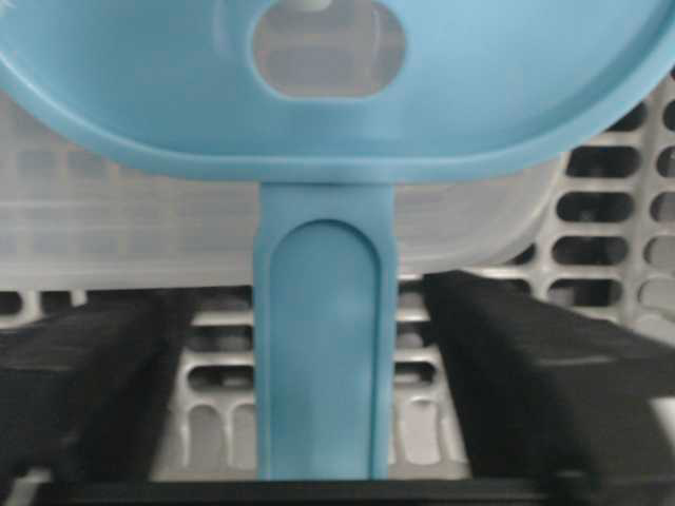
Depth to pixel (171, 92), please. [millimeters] 108 millimeters.
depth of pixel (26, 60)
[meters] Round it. 0.11 meters.
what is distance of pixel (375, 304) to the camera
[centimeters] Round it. 11 centimeters.
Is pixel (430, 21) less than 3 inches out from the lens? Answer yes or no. No.
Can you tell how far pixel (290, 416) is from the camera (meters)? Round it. 0.12 meters.
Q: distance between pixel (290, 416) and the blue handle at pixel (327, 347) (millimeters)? 15 millimeters.
